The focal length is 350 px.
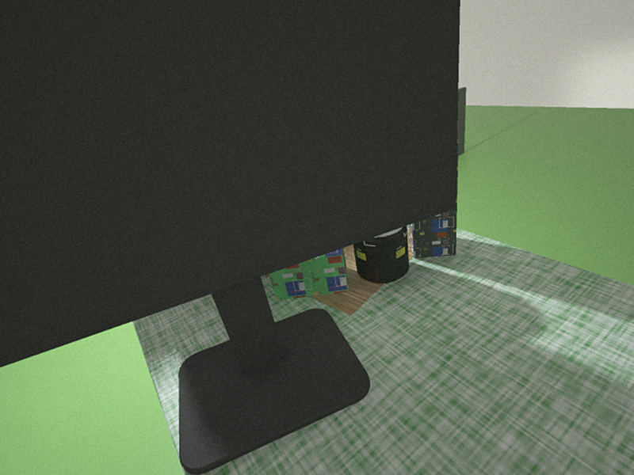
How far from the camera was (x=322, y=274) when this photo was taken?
1.787ft

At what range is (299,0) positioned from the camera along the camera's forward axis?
28.0cm

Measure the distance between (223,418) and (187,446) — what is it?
4.3 centimetres

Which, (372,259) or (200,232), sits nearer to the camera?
(200,232)

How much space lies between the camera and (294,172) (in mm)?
338

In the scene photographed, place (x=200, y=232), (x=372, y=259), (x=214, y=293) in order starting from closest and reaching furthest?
(x=200, y=232) < (x=214, y=293) < (x=372, y=259)

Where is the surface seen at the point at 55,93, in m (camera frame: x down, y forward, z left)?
(-0.104, 0.251, 0.189)

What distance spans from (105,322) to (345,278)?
32.8cm

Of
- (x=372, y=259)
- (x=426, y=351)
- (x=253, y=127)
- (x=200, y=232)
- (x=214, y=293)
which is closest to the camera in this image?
(x=253, y=127)

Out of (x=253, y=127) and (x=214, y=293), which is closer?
(x=253, y=127)

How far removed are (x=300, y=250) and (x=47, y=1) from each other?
27.6cm

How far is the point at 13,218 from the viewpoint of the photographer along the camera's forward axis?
10.74 inches

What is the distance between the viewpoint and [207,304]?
1.965 ft

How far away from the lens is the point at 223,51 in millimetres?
276

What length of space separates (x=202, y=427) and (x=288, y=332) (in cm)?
15.7

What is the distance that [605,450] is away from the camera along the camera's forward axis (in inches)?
12.07

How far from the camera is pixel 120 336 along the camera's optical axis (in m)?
1.80

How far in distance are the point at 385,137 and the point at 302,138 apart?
0.09 meters

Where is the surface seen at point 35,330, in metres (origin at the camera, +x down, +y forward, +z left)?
(0.084, 0.313, 0.254)

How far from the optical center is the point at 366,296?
0.54 metres

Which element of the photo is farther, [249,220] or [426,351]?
[426,351]

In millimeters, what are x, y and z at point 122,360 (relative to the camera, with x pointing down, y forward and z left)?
(581, 1637, 917)

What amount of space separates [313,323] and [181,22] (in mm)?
383
